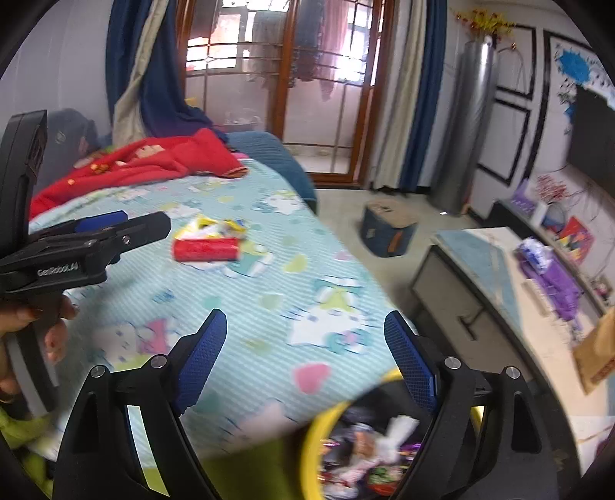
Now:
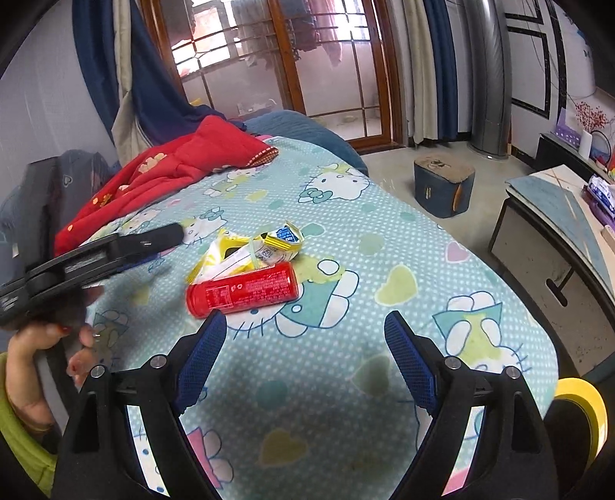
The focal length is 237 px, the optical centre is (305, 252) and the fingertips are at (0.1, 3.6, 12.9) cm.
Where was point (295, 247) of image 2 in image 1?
[242, 230]
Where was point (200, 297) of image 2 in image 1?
[182, 247]
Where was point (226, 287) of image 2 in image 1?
[199, 243]
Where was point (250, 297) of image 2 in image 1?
[211, 251]
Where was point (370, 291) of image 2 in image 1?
[279, 264]
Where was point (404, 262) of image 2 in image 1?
[305, 253]
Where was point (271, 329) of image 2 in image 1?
[220, 272]
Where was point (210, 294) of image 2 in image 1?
[189, 245]
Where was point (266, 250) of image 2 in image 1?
[226, 228]
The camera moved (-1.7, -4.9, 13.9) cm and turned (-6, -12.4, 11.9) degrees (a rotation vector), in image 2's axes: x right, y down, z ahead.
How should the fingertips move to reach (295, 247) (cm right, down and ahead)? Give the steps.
In image 1: (242, 230)
Lens distortion: small
Without the rotation = (242, 230) rotated by (6, 12.4, -11.9) degrees = (288, 214)
Shift in y = 214 - 247 = -33 px
Pixels from centre = 214 - 252 = -38 px
Depth = (focal length * move down - pixels from centre * move ahead) / shift = (237 * (-4.9) - (-38) * 13.9) / (-33) = (-1161.3 - (-528.2)) / (-33) = -633.1 / (-33) = 19.2 cm
Right of the camera = (x - centre x) * depth / focal length = (295 - 305) * 19.2 / 237 = -0.8 cm
Down from the camera = (y - centre y) * depth / focal length = (247 - 252) * 19.2 / 237 = -0.4 cm
From the fingertips = (right, down, depth) - fingertips = (-0.8, -0.4, 19.2) - (0.1, 3.6, 12.9) = (-0.9, -4.0, 6.3) cm
Between the fingers? no
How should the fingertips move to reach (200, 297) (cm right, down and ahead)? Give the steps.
In image 1: (182, 247)
Lens distortion: large, but it has little effect on this depth
Without the rotation = (182, 247) rotated by (6, 12.4, -11.9) degrees = (240, 242)
Shift in y = 242 - 297 = -55 px
Pixels from centre = 242 - 252 = -10 px
Depth = (focal length * move down - pixels from centre * move ahead) / shift = (237 * (-4.9) - (-10) * 13.9) / (-55) = (-1161.3 - (-139)) / (-55) = -1022.3 / (-55) = 18.6 cm
Right of the camera ≈ -8.9 cm
Down from the camera ≈ 3.8 cm
From the fingertips = (right, down, depth) - fingertips = (-8.9, 3.8, 18.6) - (0.1, 3.6, 12.9) = (-9.0, 0.2, 5.7) cm
Between the fingers? no
